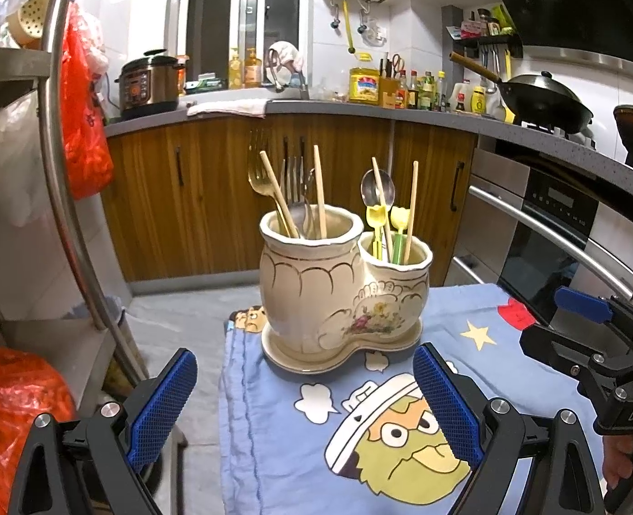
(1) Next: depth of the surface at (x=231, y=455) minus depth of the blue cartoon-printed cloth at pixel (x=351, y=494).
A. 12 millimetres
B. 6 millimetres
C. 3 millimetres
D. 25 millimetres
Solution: D. 25 millimetres
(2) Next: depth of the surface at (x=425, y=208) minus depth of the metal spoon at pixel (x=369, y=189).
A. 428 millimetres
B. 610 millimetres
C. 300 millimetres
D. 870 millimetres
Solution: B. 610 millimetres
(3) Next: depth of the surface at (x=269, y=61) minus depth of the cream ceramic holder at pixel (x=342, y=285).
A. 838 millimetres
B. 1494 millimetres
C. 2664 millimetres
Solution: A. 838 millimetres
